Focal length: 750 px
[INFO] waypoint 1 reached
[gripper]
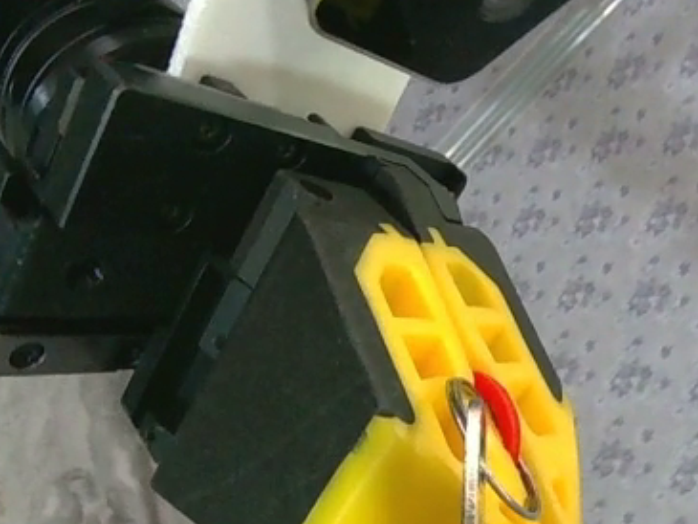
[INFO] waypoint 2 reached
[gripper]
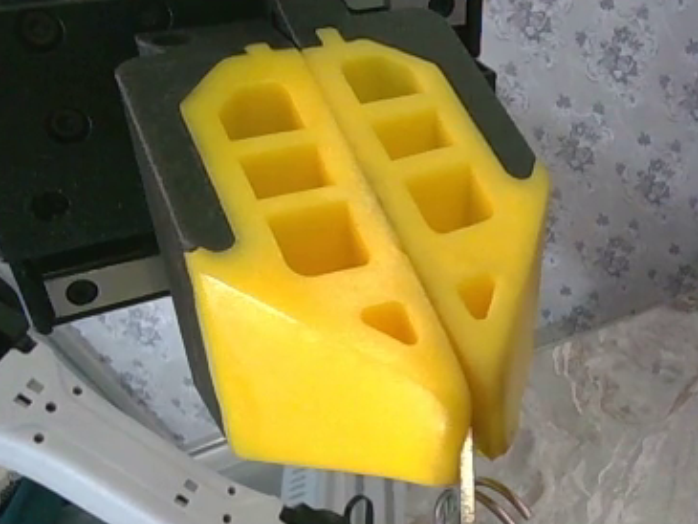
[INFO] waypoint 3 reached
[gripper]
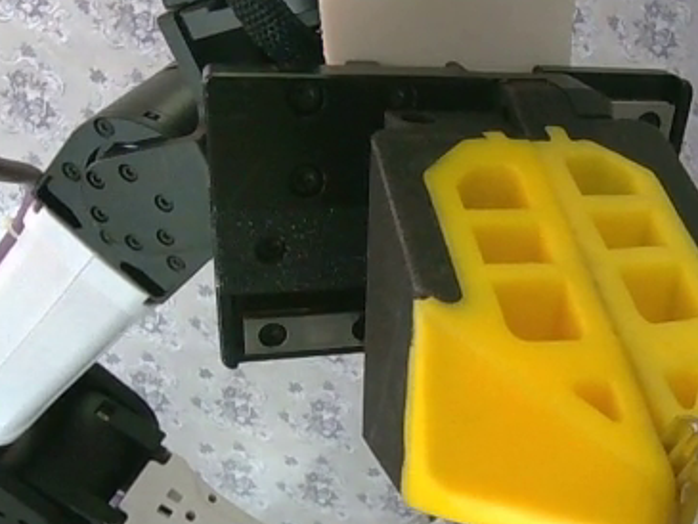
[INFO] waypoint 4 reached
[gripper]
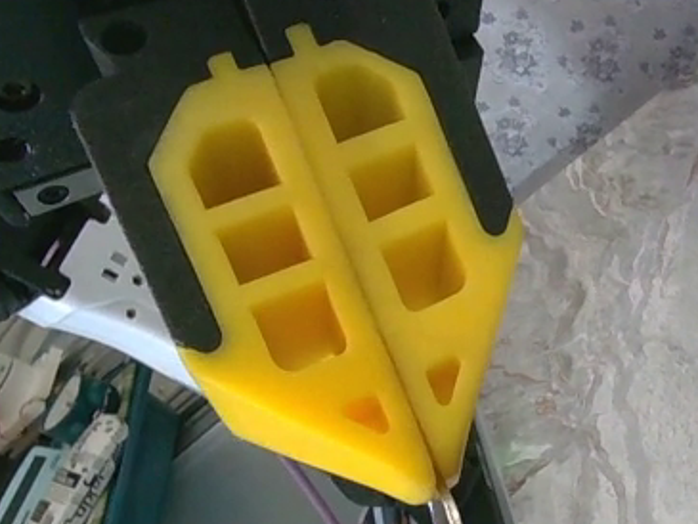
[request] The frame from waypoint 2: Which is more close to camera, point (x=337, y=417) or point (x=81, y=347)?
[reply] Point (x=337, y=417)
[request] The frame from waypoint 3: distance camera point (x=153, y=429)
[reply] 17.2 inches
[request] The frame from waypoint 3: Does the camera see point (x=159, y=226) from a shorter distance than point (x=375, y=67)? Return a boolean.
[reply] False
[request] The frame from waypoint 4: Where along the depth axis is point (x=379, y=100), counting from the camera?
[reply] 4.3 inches
